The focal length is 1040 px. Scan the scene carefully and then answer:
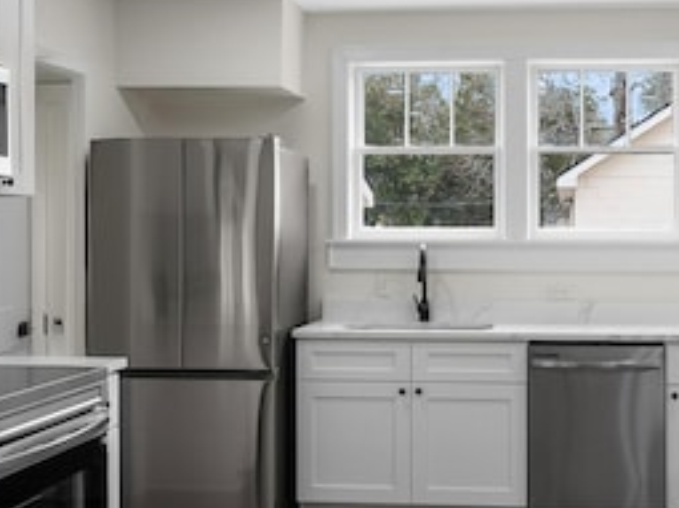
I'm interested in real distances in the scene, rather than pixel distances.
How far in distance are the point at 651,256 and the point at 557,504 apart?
53.5 inches

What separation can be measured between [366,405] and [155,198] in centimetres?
130

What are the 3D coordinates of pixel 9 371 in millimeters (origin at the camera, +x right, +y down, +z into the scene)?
(-983, 357, 3286)

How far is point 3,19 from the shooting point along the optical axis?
354 cm

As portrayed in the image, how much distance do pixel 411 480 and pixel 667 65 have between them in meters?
2.43

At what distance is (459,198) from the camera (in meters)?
5.34

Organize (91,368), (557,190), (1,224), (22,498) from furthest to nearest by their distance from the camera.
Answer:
(557,190), (1,224), (91,368), (22,498)

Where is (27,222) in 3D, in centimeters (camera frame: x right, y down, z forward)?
(-131, -13, 467)

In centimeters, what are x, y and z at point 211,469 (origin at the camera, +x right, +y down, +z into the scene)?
(-55, 94, 461)

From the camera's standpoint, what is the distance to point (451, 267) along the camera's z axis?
5249 mm

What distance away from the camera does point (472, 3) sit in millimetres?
5129

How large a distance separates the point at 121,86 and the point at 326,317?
1.49 meters

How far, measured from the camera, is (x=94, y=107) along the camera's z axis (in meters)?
4.94

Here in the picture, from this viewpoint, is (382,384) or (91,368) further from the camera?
(382,384)

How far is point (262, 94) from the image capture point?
5.35 metres

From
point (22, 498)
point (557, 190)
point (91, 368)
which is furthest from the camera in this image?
point (557, 190)

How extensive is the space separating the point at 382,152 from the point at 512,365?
1.41 metres

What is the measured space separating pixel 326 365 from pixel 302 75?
156 cm

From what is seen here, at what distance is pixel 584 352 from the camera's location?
4.49m

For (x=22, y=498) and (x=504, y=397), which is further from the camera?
(x=504, y=397)

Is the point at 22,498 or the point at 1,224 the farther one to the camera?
the point at 1,224

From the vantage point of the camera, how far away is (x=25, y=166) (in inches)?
142

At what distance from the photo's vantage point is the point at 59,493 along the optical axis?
301cm
